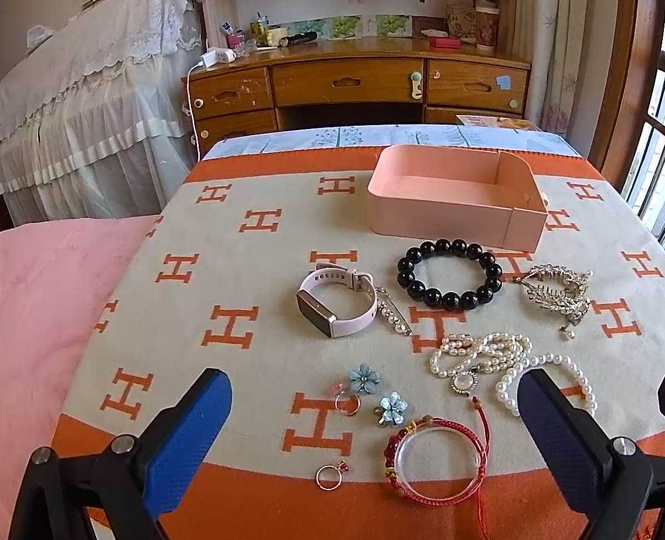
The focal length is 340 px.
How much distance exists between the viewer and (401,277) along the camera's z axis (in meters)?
0.289

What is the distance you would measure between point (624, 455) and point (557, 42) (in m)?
1.166

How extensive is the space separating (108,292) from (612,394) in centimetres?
72.6

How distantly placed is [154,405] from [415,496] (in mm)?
207

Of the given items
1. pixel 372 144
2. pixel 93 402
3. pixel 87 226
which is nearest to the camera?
pixel 93 402

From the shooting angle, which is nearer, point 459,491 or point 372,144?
point 459,491

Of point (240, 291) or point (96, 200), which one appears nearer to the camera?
point (240, 291)

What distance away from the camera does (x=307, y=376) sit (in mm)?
244

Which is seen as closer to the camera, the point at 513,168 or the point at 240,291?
the point at 240,291

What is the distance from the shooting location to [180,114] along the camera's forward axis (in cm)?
116.2

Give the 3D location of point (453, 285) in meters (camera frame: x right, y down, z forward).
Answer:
(0.106, 0.013, 0.290)

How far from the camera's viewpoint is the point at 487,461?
0.582ft

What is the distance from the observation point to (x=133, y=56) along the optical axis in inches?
38.04

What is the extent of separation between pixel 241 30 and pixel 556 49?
50.21 inches

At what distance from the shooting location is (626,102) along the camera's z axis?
56.9 centimetres

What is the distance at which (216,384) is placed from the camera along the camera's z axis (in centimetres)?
10.2

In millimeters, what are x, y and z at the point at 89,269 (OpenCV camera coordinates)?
(-518, -4, 594)

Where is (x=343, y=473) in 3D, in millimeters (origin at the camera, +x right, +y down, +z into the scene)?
(4, 128, 189)

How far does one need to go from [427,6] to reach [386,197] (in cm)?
139.6

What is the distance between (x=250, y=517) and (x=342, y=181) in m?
0.385

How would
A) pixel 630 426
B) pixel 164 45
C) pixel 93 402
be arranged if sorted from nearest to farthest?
pixel 630 426
pixel 93 402
pixel 164 45

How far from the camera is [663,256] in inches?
10.72

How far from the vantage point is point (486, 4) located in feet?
3.195
